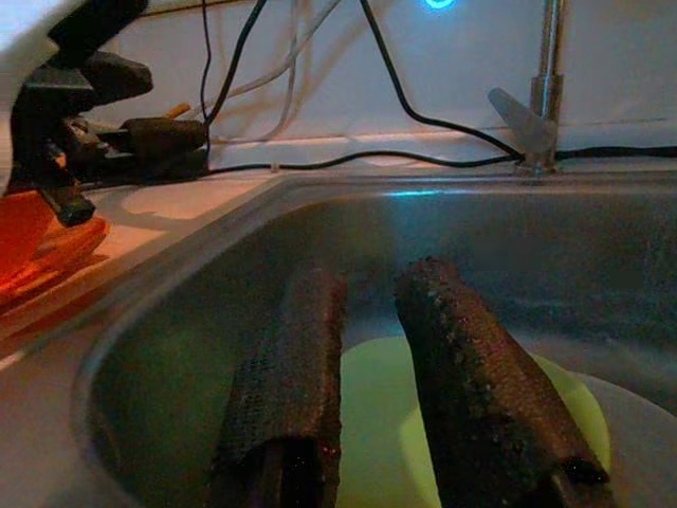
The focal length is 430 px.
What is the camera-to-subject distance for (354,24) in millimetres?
453

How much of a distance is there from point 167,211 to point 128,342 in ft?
0.716

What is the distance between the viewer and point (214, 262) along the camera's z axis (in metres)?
0.296

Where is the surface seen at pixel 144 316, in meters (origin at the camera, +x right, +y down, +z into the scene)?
(-0.105, 0.036, 0.226)

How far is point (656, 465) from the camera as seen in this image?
25.2 centimetres

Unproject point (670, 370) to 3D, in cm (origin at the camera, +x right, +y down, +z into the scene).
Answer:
(28.9, 10.6, 36.6)

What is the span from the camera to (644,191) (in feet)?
1.144

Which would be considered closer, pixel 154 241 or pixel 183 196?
pixel 154 241

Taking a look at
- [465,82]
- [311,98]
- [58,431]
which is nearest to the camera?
[58,431]

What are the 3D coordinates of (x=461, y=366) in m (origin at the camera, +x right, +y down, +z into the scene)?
(0.019, 0.018, 0.065)

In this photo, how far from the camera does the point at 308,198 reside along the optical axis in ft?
1.362

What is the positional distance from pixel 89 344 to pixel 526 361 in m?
0.191

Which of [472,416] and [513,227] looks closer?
[472,416]

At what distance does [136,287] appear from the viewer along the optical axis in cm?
24.4

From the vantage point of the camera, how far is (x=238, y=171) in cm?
53.4

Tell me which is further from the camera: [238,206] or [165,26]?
[165,26]

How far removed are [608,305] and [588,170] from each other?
0.130 m

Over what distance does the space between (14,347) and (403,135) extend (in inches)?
15.79

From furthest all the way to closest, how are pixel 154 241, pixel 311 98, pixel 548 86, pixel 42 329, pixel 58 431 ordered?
pixel 311 98 > pixel 548 86 > pixel 154 241 > pixel 42 329 > pixel 58 431

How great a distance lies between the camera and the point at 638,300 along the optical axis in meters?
0.374

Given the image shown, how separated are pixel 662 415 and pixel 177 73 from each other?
0.587m

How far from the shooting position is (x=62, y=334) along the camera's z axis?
0.645ft

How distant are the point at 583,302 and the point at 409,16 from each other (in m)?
0.331
